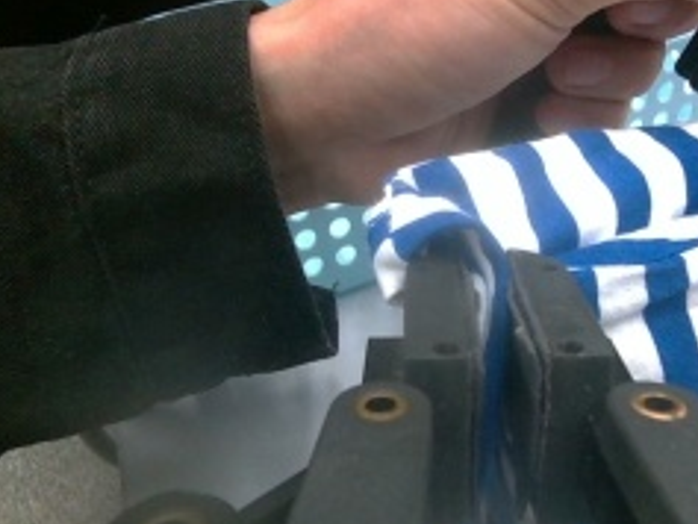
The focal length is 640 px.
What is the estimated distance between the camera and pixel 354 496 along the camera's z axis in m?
0.056

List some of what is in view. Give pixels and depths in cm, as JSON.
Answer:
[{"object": "basket", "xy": [334, 248], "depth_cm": 30.1}, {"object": "black sleeve", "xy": [22, 236], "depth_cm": 16.2}]

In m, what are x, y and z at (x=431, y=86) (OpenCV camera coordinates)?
(0.020, -0.041, 0.150)

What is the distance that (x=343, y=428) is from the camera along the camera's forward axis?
0.066 metres

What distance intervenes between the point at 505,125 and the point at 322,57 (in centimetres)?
5.9

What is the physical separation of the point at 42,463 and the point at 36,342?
1.127 m

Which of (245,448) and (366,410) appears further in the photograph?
(245,448)

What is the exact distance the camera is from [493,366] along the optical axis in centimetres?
9.1

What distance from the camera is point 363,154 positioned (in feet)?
0.572

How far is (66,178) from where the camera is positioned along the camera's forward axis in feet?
0.513

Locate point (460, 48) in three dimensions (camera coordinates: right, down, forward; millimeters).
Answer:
(25, -48, 141)

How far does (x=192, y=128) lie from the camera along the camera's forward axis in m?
0.154

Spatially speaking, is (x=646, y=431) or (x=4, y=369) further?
(x=4, y=369)

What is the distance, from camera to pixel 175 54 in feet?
0.508

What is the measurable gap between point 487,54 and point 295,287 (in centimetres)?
7.6

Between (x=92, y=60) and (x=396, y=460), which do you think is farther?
(x=92, y=60)

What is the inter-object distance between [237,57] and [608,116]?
9.8 centimetres

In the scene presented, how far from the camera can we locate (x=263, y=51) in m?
0.157
